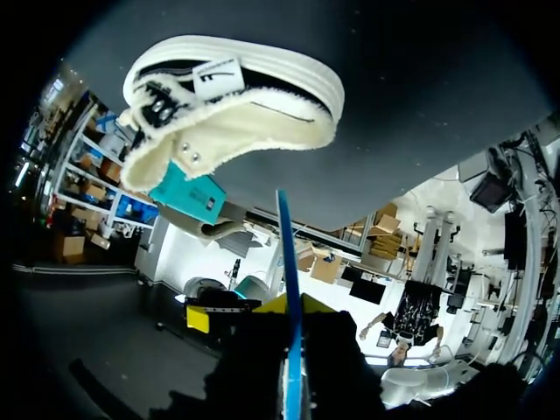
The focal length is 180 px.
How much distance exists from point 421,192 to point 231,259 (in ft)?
10.559

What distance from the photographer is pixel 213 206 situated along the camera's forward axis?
0.677 meters

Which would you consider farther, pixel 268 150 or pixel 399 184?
pixel 268 150

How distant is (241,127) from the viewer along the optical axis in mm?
156

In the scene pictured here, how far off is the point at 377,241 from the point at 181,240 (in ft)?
12.362

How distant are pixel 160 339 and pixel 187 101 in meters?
4.386

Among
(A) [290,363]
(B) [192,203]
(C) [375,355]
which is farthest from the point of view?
(C) [375,355]

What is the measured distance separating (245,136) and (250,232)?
2.998 metres

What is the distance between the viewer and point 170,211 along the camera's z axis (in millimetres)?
1800

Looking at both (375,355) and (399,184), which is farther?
(375,355)

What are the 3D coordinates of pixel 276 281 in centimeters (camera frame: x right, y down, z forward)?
(-17.1, 60.6, 186.6)

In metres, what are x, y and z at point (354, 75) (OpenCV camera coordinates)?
(0.049, -0.116, 0.103)

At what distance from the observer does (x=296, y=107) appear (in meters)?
0.107

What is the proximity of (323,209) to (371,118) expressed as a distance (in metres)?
0.345

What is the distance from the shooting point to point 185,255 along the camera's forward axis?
3.372 metres

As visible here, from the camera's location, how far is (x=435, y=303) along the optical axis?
1.248 metres

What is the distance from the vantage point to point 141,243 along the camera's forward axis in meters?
3.125

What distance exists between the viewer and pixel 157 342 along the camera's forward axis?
7.752ft

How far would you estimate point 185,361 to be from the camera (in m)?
2.479

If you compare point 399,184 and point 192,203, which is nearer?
point 399,184

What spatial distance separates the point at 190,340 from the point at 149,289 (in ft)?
5.026

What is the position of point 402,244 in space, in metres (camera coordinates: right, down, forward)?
(1.823, 0.346, 2.653)

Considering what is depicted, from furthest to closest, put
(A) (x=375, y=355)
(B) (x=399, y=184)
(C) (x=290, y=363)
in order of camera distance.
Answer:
(A) (x=375, y=355)
(B) (x=399, y=184)
(C) (x=290, y=363)
